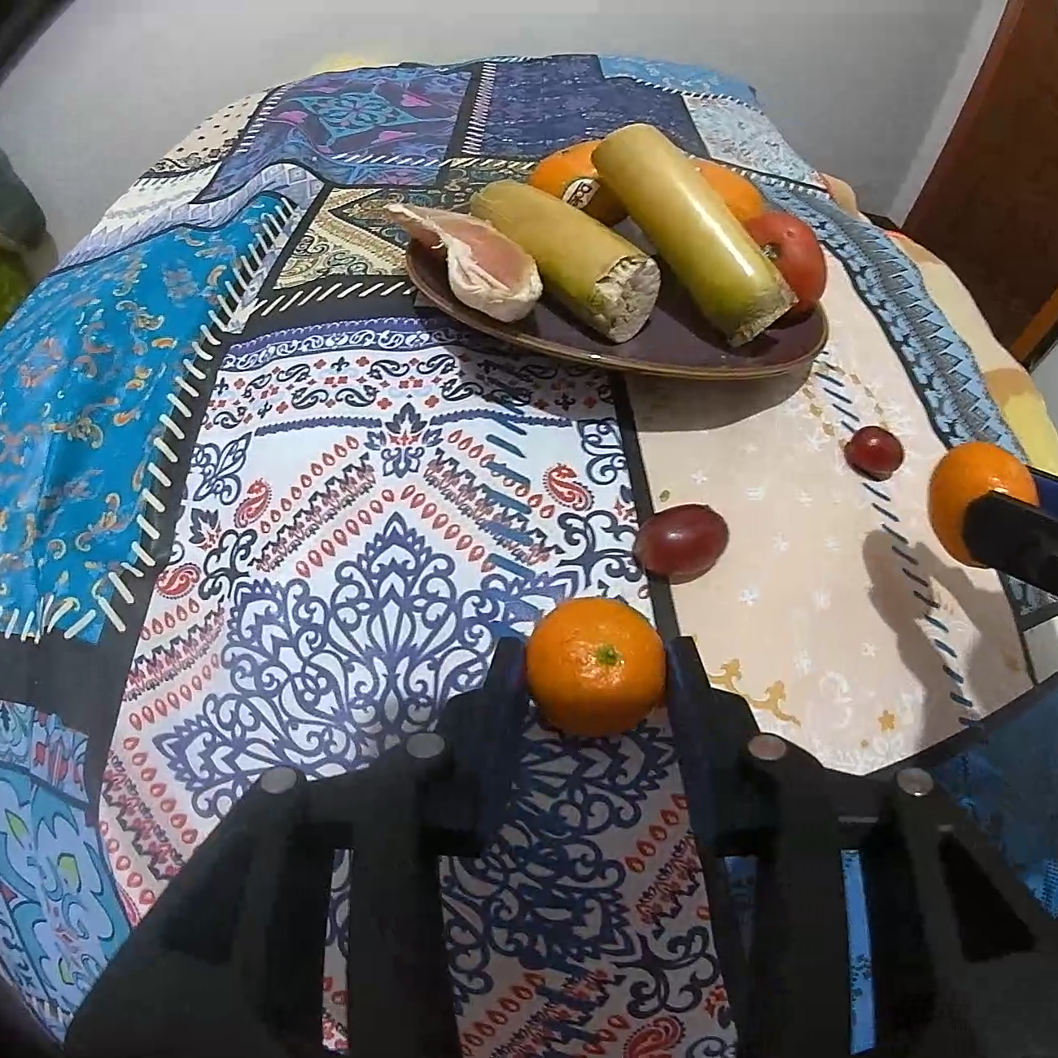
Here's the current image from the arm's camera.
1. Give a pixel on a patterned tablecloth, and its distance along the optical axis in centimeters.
(x=404, y=521), 14.3 cm
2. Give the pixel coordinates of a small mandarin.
(x=596, y=666)
